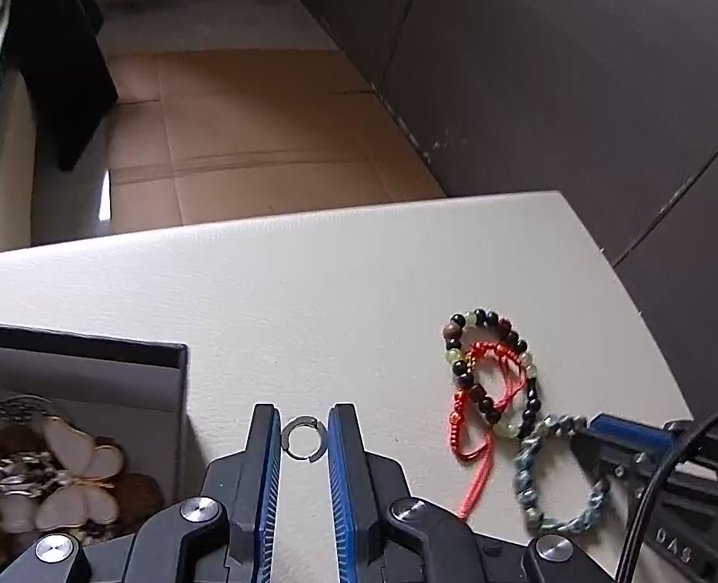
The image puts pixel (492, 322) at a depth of 25 cm.
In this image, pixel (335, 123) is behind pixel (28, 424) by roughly 93 cm.
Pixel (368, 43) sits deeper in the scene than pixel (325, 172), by 21 cm.
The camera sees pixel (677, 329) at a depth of 58 cm.
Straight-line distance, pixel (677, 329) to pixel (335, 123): 84 cm.
